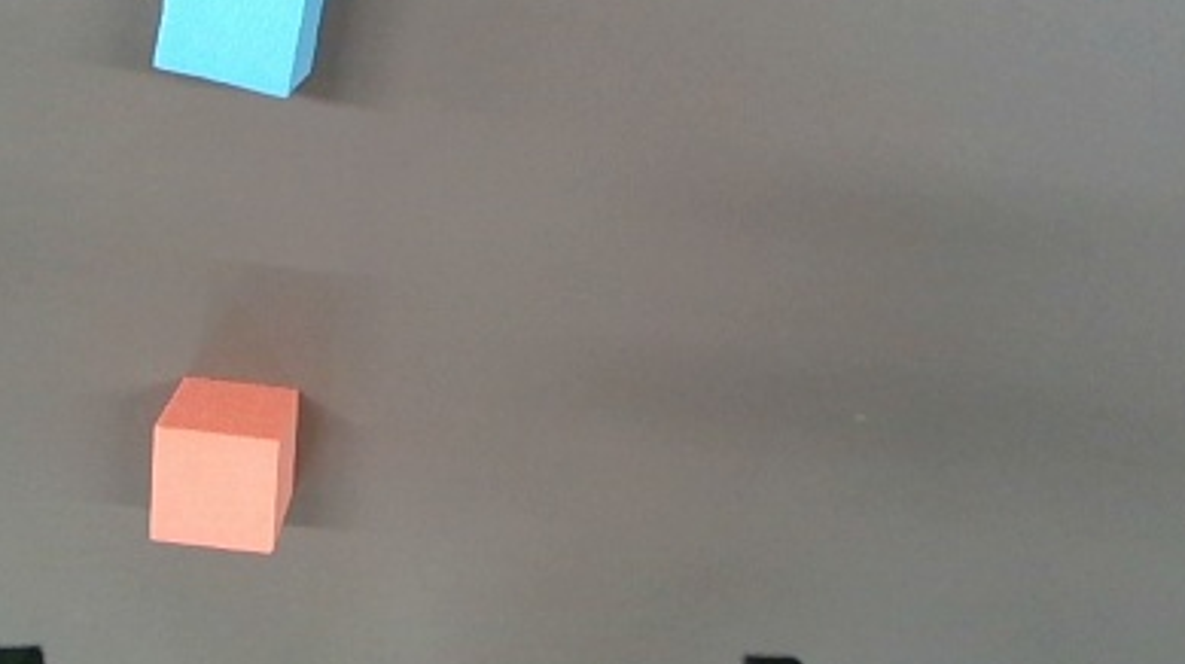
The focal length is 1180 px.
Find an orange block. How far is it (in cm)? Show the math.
Pixel: (226, 437)
Edge pixels: (215, 545), (230, 381)
Span in the image = √((230 - 215)² + (545 - 381)²) = 165 px
True span ≈ 8.2 cm
Distance from the camera = focal length × true span / span in the image = 1180 × 8.2 / 165 = 58.6 cm
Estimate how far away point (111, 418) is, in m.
0.62
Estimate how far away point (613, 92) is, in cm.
56.1
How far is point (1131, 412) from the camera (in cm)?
61.2
